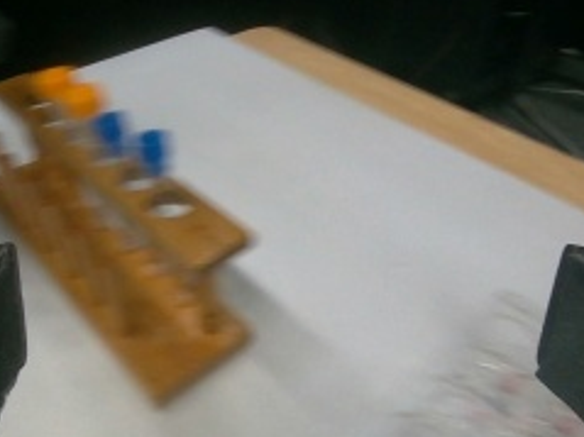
The estimated distance from the surface at [401, 162] to the surface at [152, 274] is 236 mm.
Depth comparison of the surface at [416, 42] and the surface at [152, 274]: the farther is the surface at [416, 42].
Seen from the camera, the surface at [30, 191] lies at a depth of 297 mm.
The surface at [409, 343] has a depth from the camera of 316 mm.
Between the surface at [401, 162] and the surface at [174, 296], the more distant from the lens is the surface at [401, 162].
